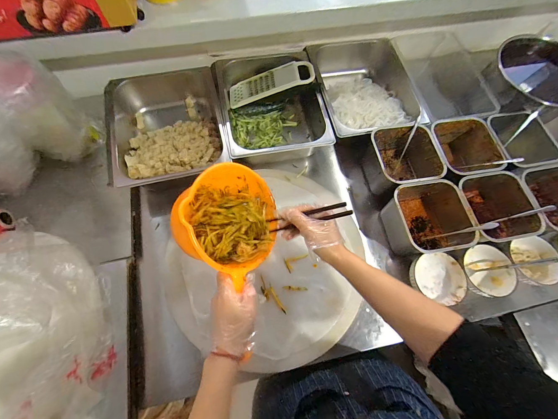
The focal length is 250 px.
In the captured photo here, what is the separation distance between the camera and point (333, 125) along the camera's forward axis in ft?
2.085

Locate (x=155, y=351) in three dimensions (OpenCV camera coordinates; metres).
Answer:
(-0.333, 0.383, 0.672)

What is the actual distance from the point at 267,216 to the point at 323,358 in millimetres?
324

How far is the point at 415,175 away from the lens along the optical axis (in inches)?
26.85

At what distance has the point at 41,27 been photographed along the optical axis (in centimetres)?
46.4

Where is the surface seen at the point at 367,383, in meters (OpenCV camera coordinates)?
(0.149, 0.295, 0.422)

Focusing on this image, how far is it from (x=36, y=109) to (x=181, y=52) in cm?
36.3

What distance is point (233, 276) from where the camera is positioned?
39.7 centimetres

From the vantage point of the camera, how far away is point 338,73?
32.71 inches

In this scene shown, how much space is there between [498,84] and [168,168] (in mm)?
930

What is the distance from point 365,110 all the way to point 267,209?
1.418ft

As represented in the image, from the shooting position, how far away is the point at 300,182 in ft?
2.242

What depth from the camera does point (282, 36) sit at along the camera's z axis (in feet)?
2.419

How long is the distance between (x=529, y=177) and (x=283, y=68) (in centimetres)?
73.7

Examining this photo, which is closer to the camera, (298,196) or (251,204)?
(251,204)

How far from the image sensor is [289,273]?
0.584 meters

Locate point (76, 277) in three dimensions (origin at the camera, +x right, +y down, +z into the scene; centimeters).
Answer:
(-38.2, 12.8, 47.1)

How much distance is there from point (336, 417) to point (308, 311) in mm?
200

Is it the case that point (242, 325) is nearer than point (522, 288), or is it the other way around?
point (242, 325)

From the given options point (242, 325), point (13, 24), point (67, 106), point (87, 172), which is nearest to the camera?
point (242, 325)

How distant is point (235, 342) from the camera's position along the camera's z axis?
0.348m

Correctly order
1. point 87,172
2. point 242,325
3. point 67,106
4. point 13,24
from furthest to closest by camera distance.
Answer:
point 87,172, point 67,106, point 13,24, point 242,325

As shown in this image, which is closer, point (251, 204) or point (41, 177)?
point (251, 204)
